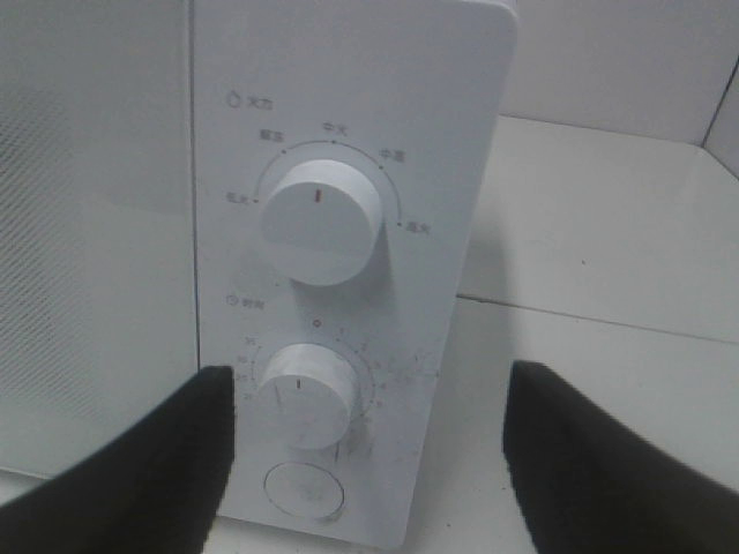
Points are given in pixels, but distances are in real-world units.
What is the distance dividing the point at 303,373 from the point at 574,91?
0.807 meters

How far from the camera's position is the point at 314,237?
0.175m

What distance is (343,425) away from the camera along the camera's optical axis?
209mm

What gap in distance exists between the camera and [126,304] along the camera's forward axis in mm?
220

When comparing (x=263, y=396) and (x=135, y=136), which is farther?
(x=263, y=396)

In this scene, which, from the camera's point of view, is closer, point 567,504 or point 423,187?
point 567,504

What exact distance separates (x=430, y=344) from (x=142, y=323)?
11.0cm

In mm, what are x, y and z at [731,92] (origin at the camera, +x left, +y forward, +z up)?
(-526, 847, 236)

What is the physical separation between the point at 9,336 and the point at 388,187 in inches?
6.74

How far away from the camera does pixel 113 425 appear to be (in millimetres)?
253

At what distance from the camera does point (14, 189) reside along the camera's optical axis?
0.669ft

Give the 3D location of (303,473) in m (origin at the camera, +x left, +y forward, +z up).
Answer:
(0.028, 0.249, -0.094)

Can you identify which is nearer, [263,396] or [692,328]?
[263,396]

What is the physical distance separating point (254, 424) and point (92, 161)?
0.392ft

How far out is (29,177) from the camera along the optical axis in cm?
20.0

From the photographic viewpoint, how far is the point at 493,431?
357mm

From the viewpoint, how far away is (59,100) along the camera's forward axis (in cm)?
18.5

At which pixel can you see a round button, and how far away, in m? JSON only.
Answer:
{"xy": [303, 491], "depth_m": 0.254}
